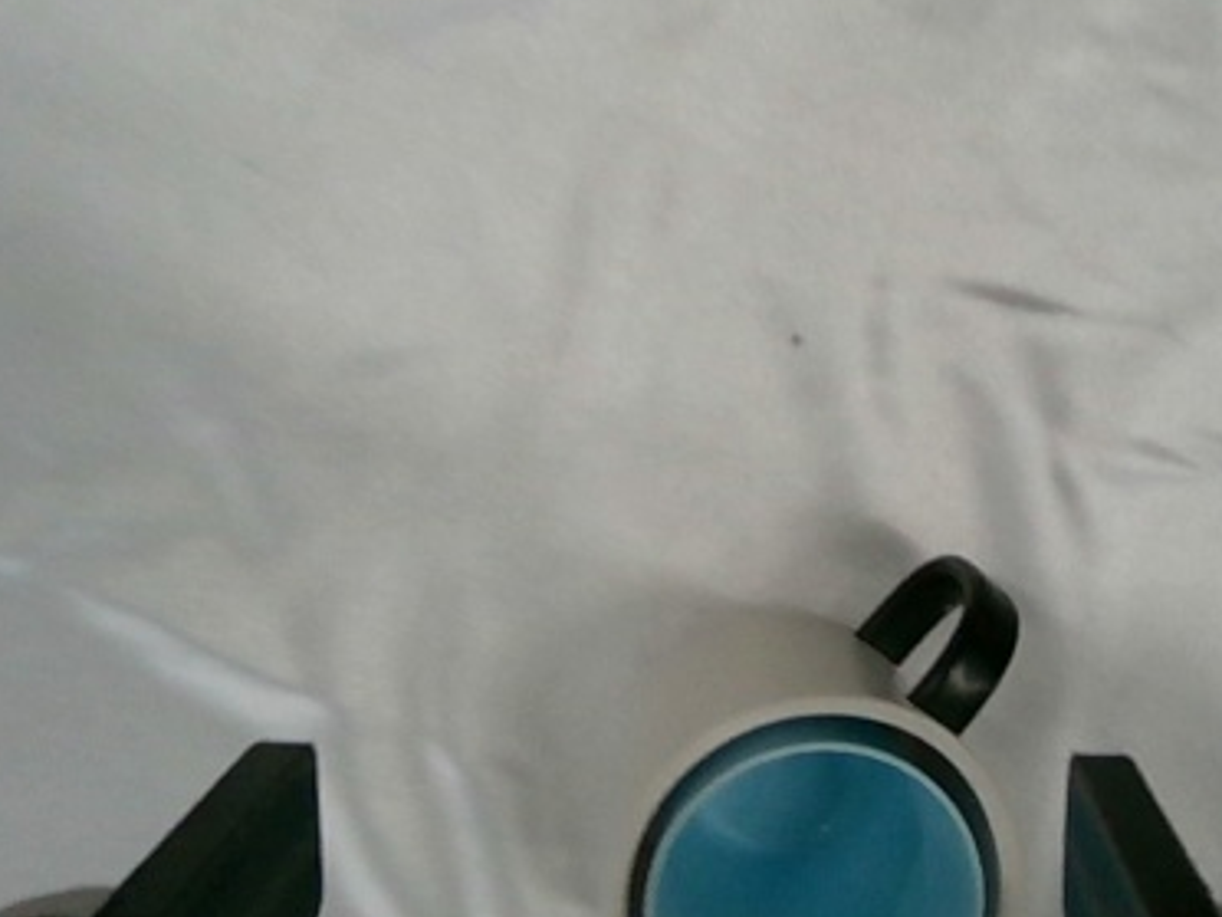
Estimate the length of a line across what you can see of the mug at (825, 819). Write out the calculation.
Real size ≈ 8.3 cm
Opposite edges: (631, 814), (1002, 825)
Size in pixels = √((1002 − 631)² + (825 − 814)²) = 371 px
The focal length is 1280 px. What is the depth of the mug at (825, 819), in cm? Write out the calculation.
Distance = focal length × real size ÷ size in pixels = 1280 × 8.3 ÷ 371 = 28.6 cm
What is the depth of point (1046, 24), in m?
0.364
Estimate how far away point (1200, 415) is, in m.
0.377
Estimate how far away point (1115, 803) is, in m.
0.135
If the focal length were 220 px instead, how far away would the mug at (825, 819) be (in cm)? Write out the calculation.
Distance = focal length × real size ÷ size in pixels = 220 × 8.3 ÷ 371 = 4.9 cm
